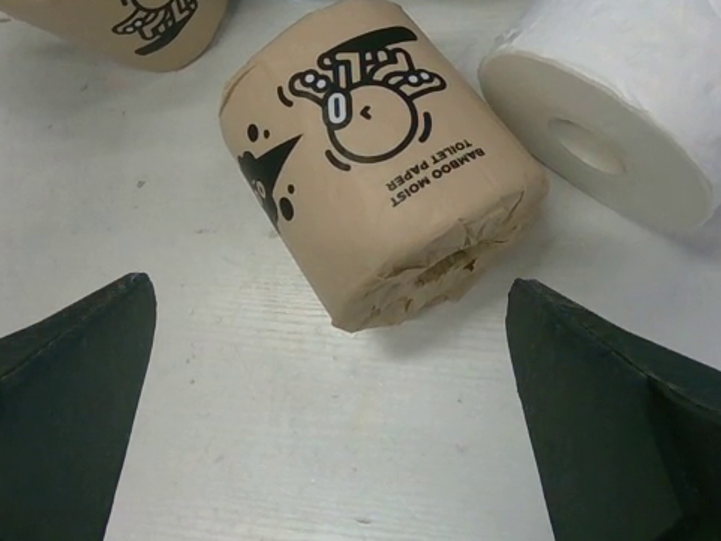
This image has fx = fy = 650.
To get the white roll at (x=670, y=59) sliding away from the printed roll at (x=378, y=156), which side of it do I hit, left or right, camera view?

left

If the image is revealed gradually from the bottom up, which of the white roll at (x=670, y=59) or the printed roll at (x=378, y=156) appears first?

the printed roll

Swinging the camera right or left would put the white roll at (x=670, y=59) closer to the centre of view. Which is it?

right

